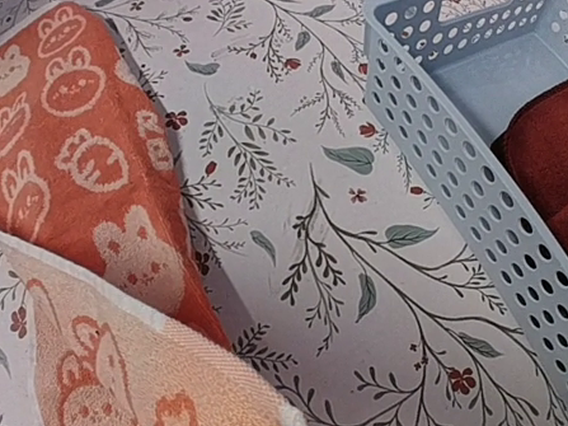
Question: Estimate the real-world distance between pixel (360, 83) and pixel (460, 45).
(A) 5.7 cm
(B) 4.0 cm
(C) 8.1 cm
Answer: C

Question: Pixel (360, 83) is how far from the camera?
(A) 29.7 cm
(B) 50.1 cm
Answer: A

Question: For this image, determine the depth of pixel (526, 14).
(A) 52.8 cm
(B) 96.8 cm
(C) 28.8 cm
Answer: C

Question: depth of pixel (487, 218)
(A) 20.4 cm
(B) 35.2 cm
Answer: A

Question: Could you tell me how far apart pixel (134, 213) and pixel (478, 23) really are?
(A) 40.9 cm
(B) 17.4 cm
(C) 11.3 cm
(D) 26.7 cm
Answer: D

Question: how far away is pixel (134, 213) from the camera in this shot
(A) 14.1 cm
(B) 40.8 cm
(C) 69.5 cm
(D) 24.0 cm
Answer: D

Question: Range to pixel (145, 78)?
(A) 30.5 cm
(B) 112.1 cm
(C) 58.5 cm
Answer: A

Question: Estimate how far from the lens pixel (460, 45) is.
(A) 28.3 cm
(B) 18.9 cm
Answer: A

